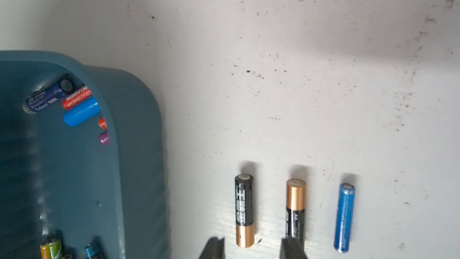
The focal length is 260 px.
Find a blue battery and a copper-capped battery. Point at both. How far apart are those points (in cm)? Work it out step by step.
Blue battery: pixel (346, 203), depth ≈ 17.1 cm
Copper-capped battery: pixel (295, 185), depth ≈ 17.6 cm
Difference in the image plane ≈ 3.4 cm
Depth difference = 17.6 - 17.1 = 0.5 cm
Total distance = √(difference in the image plane² + depth difference²) = √(3.4² + 0.5²) = 3.4 cm
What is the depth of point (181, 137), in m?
0.21
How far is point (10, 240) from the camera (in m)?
0.23
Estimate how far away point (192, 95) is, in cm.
19.9
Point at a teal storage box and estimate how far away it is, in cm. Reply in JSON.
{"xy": [27, 176], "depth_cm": 23.9}
